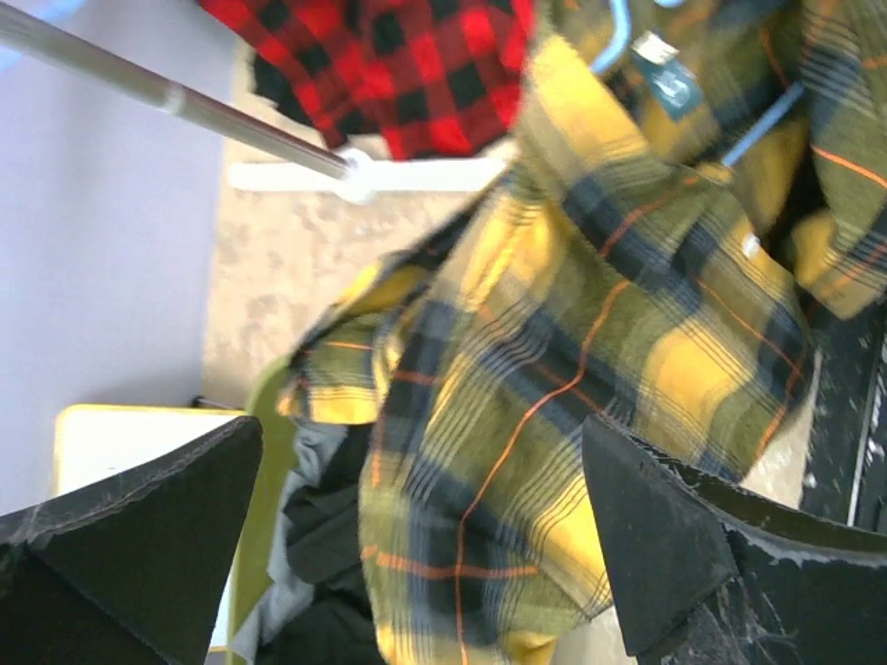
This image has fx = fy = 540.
Compared with the right side of the image, does the left side show more or less of the shirt located at (607, 283)? less
To slide the shirt located at (607, 283) toward the centre of the photo, which side of it should you push on, right or left? right
